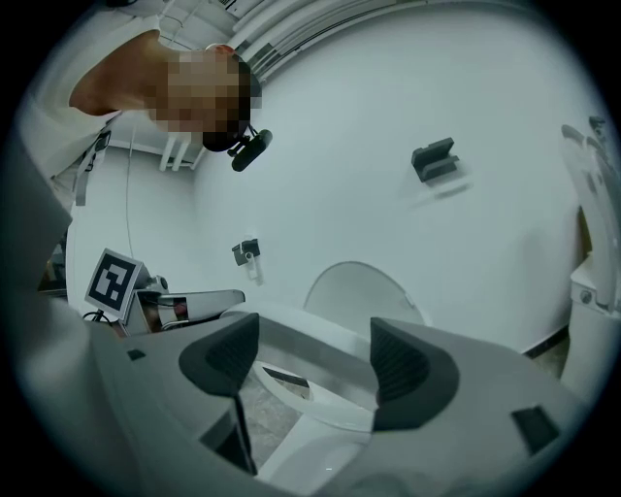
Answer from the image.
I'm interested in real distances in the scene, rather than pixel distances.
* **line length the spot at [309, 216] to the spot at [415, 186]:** 0.493 m.
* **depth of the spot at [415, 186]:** 0.472 m.
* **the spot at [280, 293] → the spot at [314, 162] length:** 0.762 m.
